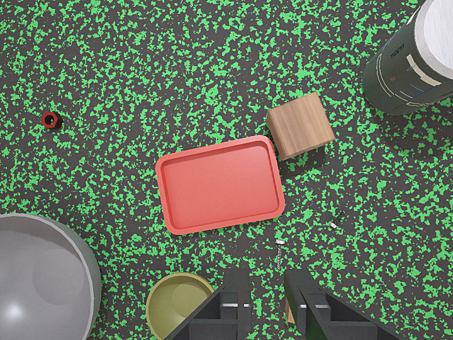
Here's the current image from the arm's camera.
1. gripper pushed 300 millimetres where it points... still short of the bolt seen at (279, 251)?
No.
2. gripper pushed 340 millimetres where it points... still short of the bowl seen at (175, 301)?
No.
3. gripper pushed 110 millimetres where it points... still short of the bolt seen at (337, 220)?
Yes.
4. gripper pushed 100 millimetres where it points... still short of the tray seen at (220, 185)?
Yes.
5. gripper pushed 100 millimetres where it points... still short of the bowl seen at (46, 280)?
Yes.
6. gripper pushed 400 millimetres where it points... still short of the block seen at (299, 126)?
No.
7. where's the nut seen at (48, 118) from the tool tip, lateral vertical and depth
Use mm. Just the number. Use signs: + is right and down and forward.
(-244, -86, 234)
